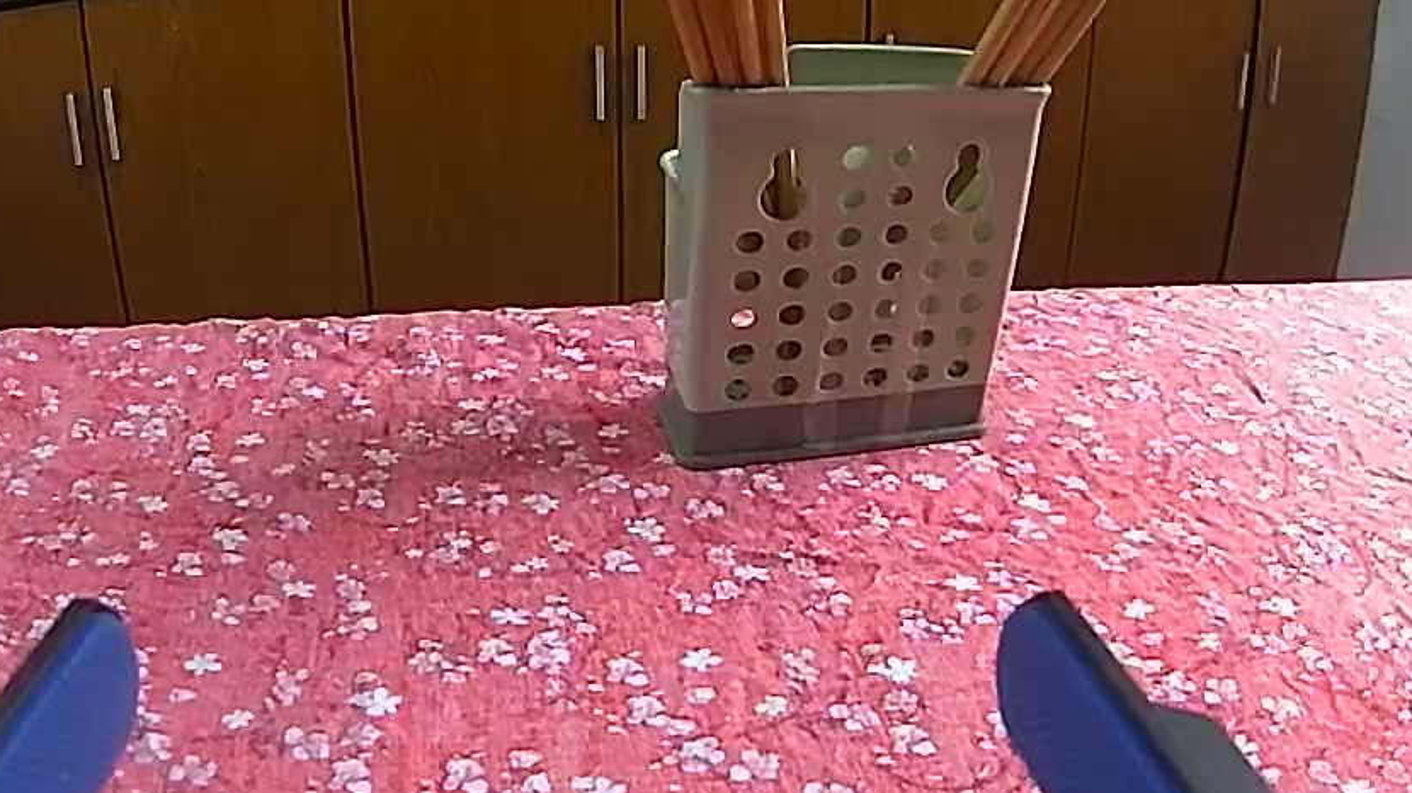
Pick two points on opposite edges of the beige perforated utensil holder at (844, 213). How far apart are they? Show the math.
Real size ≈ 15.6 cm
Opposite edges: (852, 449), (855, 46)
Size in pixels = √((855 - 852)² + (449 - 46)²) = 403 px
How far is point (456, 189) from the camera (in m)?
1.51
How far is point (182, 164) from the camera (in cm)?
143.3
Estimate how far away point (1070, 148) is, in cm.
160.6
